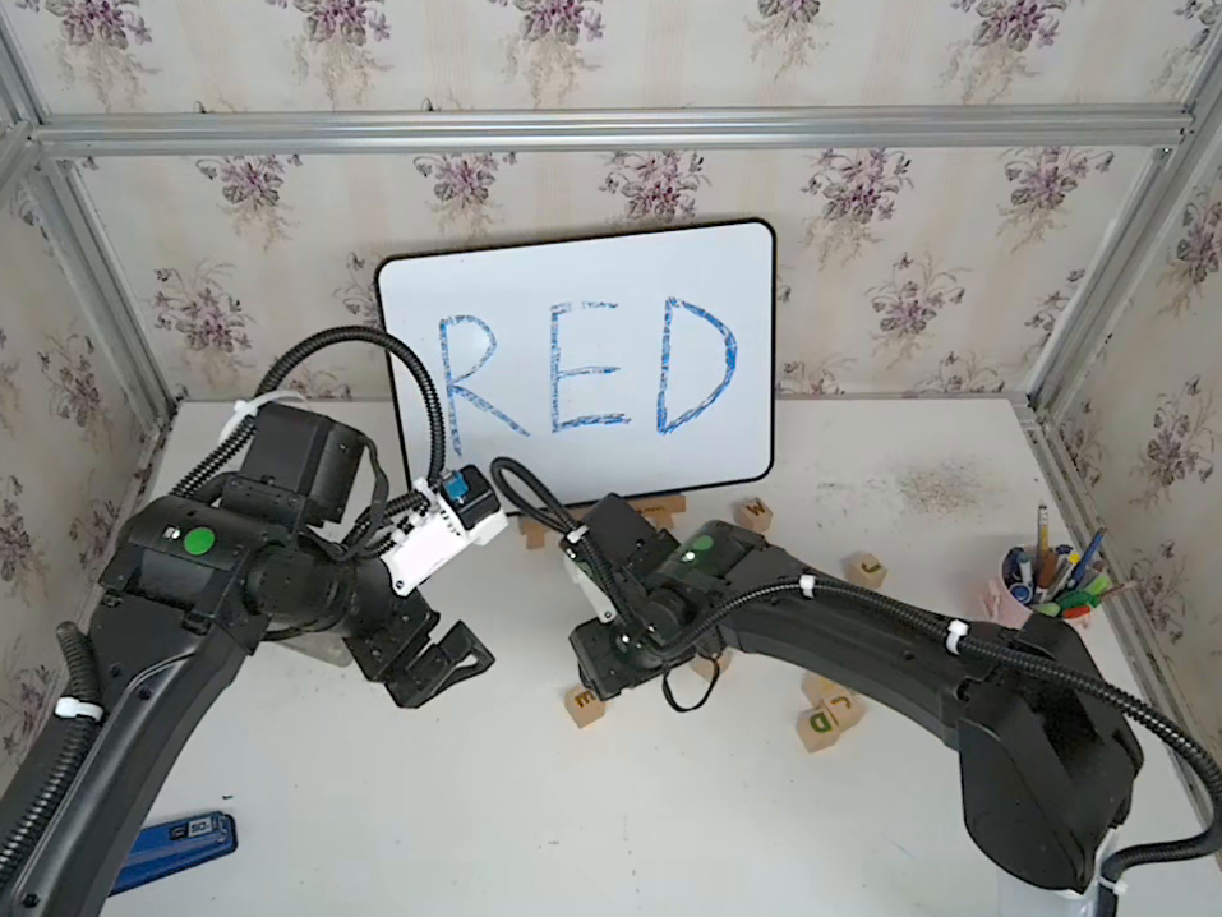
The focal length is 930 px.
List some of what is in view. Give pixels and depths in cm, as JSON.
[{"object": "coloured pens in cup", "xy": [1052, 581], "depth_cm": 92.8}]
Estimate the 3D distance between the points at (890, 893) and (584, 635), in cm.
36.8
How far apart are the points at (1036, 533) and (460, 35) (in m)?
0.759
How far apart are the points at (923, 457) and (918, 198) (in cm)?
31.9
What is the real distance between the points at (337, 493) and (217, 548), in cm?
10.5
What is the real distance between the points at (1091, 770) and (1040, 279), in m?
0.806
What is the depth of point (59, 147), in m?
0.949
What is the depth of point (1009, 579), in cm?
93.1
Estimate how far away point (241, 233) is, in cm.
107.3
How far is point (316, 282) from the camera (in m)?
1.126
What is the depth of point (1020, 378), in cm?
126.1
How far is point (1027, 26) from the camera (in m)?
0.924
